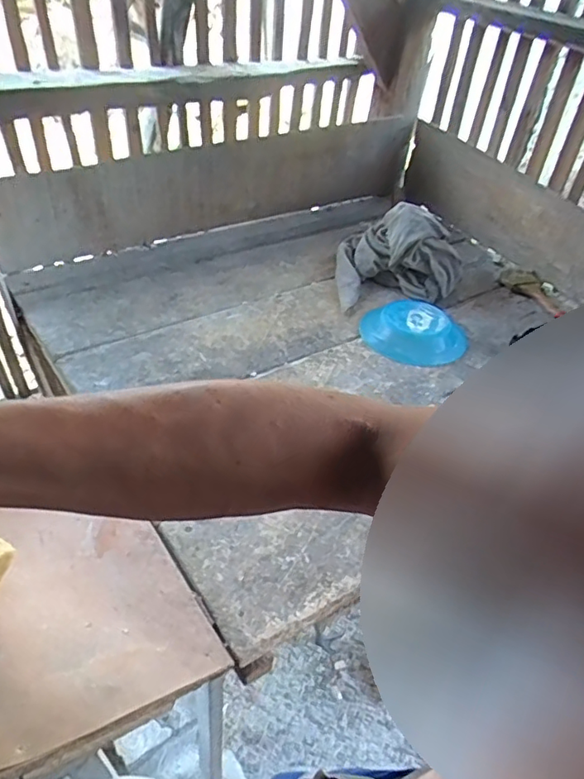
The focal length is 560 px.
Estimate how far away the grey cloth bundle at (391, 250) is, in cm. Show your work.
Edge pixels: (335, 260), (461, 261)
True size ~ 22.6 cm
Size in pixels = sqrt((461 - 335)**2 + (261 - 260)**2) = 126 px
Distance from the camera = focal length * true size / size in pixels = 560 * 22.6 / 126 = 100.4 cm
